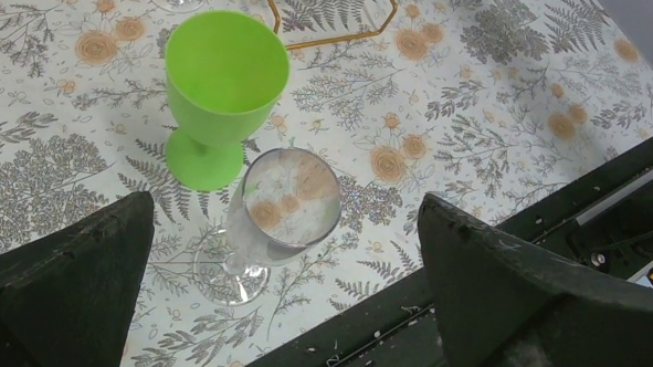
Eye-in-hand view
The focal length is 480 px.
claw tip to the green goblet located at (227, 53) distance: 0.237 m
